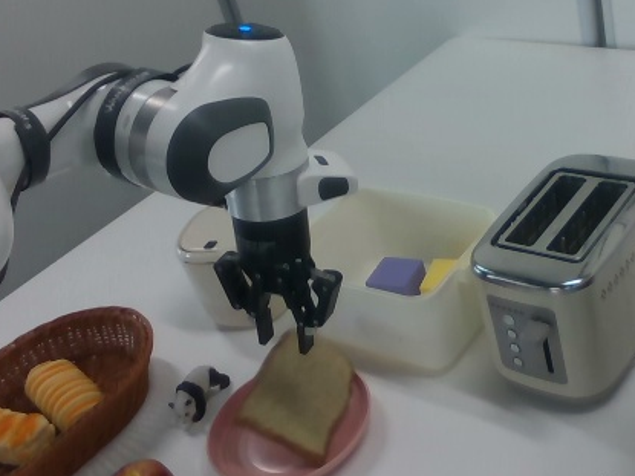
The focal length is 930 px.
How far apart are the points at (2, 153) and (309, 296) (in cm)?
35.5
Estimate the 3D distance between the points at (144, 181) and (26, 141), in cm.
9.8
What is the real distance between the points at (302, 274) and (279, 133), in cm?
16.4
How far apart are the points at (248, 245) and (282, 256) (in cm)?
3.4
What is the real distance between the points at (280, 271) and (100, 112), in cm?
24.8
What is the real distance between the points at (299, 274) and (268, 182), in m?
0.120
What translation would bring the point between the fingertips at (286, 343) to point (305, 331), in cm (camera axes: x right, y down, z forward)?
2.4, -1.7, -3.0
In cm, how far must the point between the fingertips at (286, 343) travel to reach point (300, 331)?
4.2
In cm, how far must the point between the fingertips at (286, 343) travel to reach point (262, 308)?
4.9
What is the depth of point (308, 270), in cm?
94.7
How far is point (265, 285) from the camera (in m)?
0.968
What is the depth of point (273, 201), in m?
0.877
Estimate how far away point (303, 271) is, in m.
0.940
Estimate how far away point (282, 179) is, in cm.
87.1
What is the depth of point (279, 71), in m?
0.827
